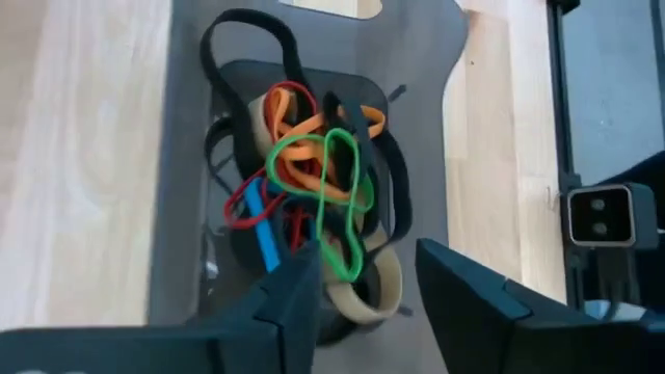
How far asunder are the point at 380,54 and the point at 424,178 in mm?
83

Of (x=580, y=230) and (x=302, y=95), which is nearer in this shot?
(x=302, y=95)

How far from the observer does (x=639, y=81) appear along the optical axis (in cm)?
167.3

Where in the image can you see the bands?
(363, 296)

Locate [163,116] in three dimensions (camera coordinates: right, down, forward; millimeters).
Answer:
(-102, -44, 198)

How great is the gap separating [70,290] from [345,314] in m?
0.145

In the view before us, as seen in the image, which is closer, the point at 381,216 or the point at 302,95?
the point at 302,95

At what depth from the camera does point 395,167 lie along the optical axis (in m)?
0.217

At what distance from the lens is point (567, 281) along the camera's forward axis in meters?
0.268

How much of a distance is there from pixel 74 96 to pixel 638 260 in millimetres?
381

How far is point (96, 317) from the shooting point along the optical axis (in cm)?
17.4

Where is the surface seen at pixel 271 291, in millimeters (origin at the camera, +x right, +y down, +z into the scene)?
(-13, 21, 71)

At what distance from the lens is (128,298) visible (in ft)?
0.588

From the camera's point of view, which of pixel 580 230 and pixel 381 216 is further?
pixel 580 230

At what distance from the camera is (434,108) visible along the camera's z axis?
19.5 centimetres

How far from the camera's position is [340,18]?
18.6cm

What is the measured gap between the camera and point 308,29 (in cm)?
19.0

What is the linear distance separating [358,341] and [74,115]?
0.204 meters
